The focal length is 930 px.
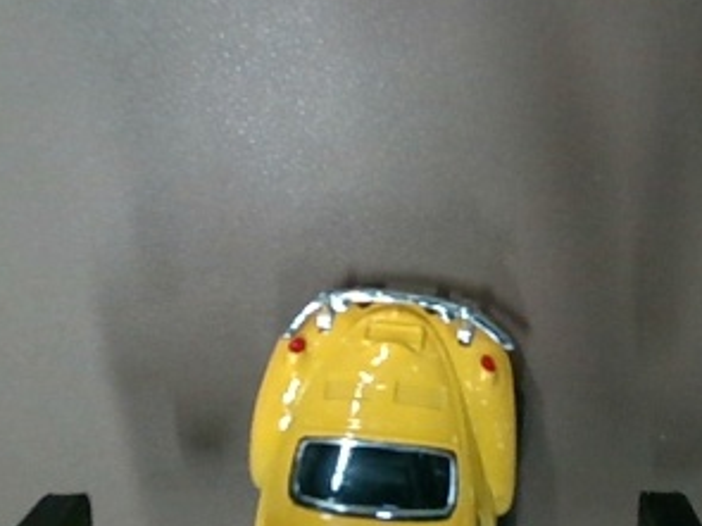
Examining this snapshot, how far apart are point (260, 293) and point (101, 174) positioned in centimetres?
3.5

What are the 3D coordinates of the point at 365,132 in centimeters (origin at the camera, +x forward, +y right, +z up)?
(15.7, 0.3, 2.2)

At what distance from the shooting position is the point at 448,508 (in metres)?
0.148

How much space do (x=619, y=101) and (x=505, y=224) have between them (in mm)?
29

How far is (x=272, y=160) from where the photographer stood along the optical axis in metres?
0.161

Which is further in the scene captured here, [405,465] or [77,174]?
[77,174]

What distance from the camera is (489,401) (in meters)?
0.154

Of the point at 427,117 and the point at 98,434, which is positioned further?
the point at 98,434

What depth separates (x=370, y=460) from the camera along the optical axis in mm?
147

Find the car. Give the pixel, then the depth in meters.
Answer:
(379, 522), 0.146 meters

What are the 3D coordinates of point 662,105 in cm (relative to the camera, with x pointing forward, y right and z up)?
(14.8, 5.2, 2.6)

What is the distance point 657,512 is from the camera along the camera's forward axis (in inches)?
5.56

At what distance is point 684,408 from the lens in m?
0.162

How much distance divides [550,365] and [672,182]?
39 mm

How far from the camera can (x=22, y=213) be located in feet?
0.561

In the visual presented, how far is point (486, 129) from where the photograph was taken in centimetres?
15.4
